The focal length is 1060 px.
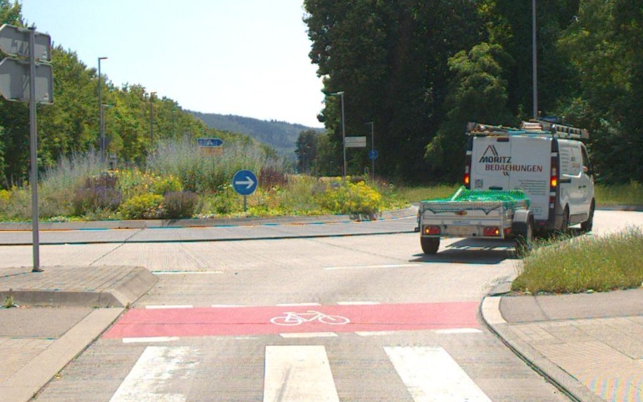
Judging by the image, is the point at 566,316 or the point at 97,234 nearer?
the point at 566,316

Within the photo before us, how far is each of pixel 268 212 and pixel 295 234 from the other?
3.65 m

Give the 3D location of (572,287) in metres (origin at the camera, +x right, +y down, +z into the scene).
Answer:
(2.96, 0.97, 12.50)

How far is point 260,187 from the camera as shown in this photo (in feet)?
89.1

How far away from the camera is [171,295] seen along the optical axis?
1276 centimetres

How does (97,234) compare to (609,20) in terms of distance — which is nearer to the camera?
(97,234)

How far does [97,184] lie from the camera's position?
1042 inches

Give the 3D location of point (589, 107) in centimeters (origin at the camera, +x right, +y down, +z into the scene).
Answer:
(1308, -435, 5151)

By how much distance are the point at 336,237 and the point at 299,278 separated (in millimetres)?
6322

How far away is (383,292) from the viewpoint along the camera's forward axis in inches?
507

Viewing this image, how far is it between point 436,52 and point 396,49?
110 inches

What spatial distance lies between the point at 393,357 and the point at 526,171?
11.6m

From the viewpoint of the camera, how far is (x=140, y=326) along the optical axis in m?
10.2

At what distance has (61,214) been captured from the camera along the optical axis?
80.2 feet

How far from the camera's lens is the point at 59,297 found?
449 inches

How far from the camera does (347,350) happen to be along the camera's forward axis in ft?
28.8

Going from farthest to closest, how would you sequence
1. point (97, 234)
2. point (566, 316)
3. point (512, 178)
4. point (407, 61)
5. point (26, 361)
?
point (407, 61) → point (97, 234) → point (512, 178) → point (566, 316) → point (26, 361)

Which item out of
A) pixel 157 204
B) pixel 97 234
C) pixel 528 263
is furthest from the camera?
pixel 157 204

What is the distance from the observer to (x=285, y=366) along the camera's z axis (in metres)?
8.21

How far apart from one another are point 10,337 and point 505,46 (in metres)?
72.2

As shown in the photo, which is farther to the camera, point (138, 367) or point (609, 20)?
point (609, 20)

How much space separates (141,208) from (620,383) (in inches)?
700

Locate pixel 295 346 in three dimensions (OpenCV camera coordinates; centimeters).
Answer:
(-22, 116, 900)
